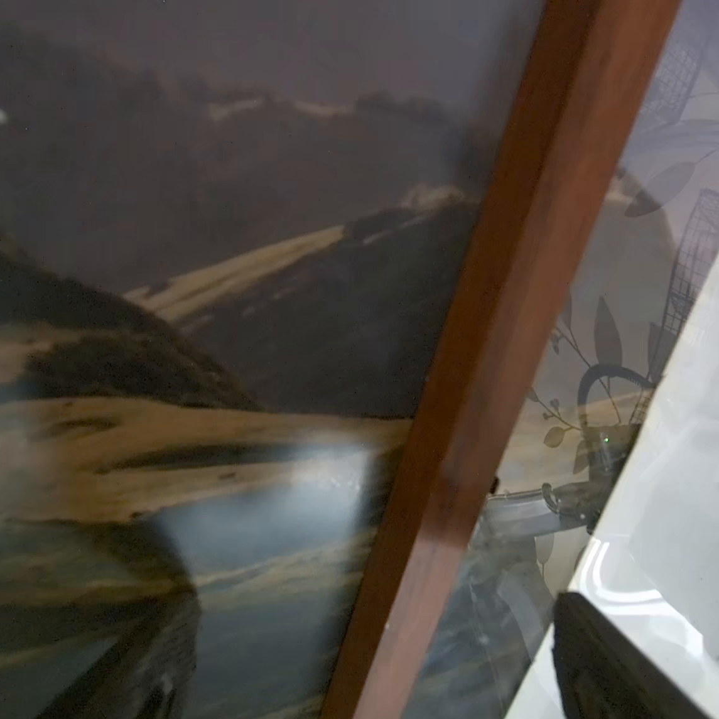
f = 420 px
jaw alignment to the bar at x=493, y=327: right 2.5 cm and up 5.7 cm
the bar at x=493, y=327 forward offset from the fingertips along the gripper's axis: 1.9 cm
